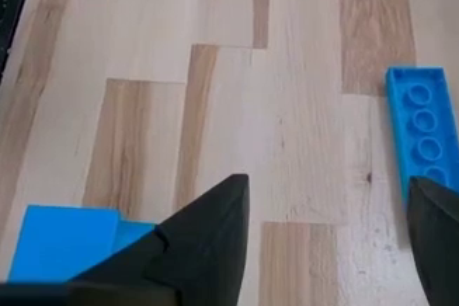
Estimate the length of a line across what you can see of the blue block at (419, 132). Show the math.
Physical size ≈ 3.5 cm
Edges: (393, 136), (455, 127)
Size in pixels = √((455 - 393)² + (136 - 127)²) = 63 px
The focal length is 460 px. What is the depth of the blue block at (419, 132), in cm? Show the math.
Depth = focal length × physical size / size in pixels = 460 × 3.5 / 63 = 25.6 cm
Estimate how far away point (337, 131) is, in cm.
25.2
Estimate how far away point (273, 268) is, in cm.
21.9
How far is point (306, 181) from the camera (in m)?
0.238
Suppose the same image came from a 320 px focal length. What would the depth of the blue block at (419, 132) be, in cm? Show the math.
Depth = focal length × physical size / size in pixels = 320 × 3.5 / 63 = 17.8 cm
